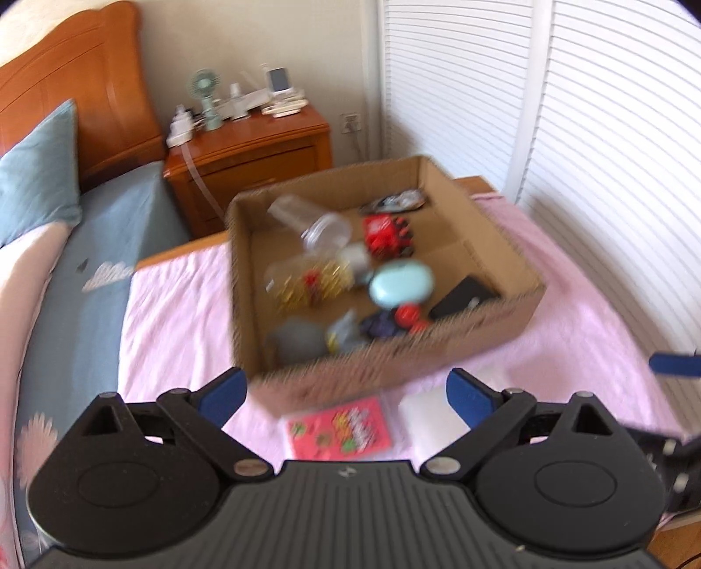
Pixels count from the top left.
- How far off is the spot at pixel column 453, row 78 from whoever took this picture?
a: 70.8 centimeters
b: 50.6 centimeters
c: 36.1 centimeters
- a
- Would you say the spot at pixel column 403, row 199 sits under 53 centimeters away from the camera?
a: Yes
b: No
- a
- Camera distance of the spot at pixel column 175, row 64?
a: 116.4 centimeters
b: 78.6 centimeters
- b
- How far is the spot at pixel column 403, row 199 to the spot at pixel column 343, row 211?
a: 7.9 centimeters
b: 16.3 centimeters
- a
- I need to know which of the spot at pixel column 343, row 211 and the spot at pixel column 437, row 60 is farther from the camera.
a: the spot at pixel column 343, row 211
b: the spot at pixel column 437, row 60
- b
- Looking at this photo, is the spot at pixel column 252, row 534 or the spot at pixel column 138, row 395 farther from where the picture was taken?
a: the spot at pixel column 252, row 534
b: the spot at pixel column 138, row 395
- b
